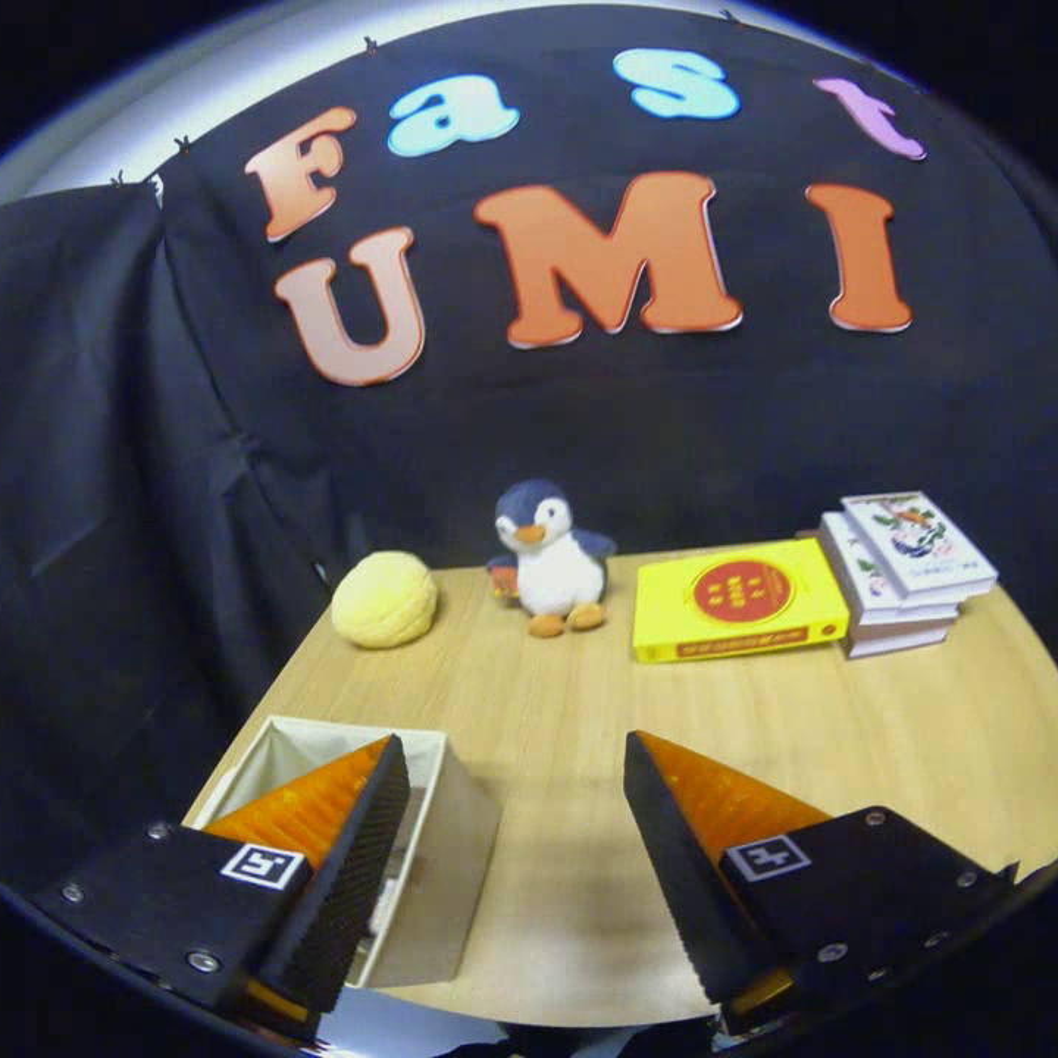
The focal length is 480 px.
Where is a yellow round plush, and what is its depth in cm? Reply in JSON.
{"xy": [387, 589], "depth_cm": 64.9}
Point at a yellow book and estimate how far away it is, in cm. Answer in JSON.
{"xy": [747, 600], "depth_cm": 52.9}
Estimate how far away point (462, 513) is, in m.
0.929
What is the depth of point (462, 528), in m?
0.951
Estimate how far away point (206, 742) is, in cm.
83.6
